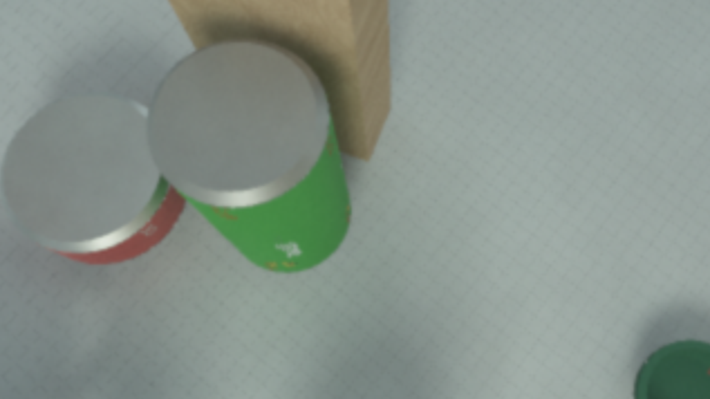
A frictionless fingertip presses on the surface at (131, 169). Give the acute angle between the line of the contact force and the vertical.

Approximately 0 deg

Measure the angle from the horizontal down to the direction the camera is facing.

Approximately 71 deg

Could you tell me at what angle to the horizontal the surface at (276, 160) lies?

Approximately 0 deg

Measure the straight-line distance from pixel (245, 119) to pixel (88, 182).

Approximately 13.0 cm

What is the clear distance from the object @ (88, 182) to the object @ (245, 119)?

Approximately 2.2 cm

